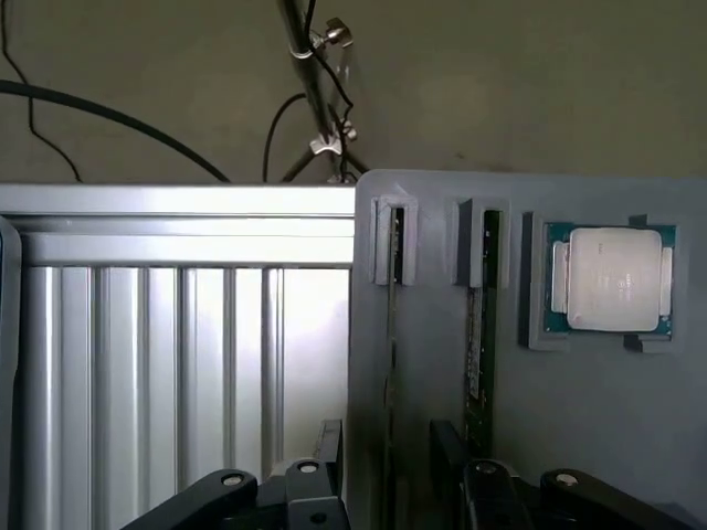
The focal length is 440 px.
For this image, determine the depth of the grey holder tray at column 618, row 420. Reply in plain English.
Answer:
The distance from the camera to the grey holder tray at column 618, row 420 is 7.5in.
How far from the camera would you say the spot at pixel column 397, row 508 is? Reply in plain English.
Answer:
The distance between the camera and the spot at pixel column 397, row 508 comes out to 6.7in.
What is the distance between the camera and the CPU chip at column 613, row 277? Reply in plain English.
Answer:
Relative to the camera, the CPU chip at column 613, row 277 sits at a depth of 6.9in.
Distance of the spot at pixel column 319, row 124 from the lens? Reply in plain English.
Answer:
The depth of the spot at pixel column 319, row 124 is 22.5in.
I'd like the distance from the camera to the spot at pixel column 637, row 204. Reply in plain English.
Answer:
The spot at pixel column 637, row 204 sits 7.4in from the camera.
what is distance of the spot at pixel column 28, row 193 to the camera
Reply in plain English.
Answer:
The z-distance from the camera to the spot at pixel column 28, row 193 is 7.7in.
Is the spot at pixel column 375, row 432 more remote from the camera than the spot at pixel column 287, row 56?
Answer:
nope
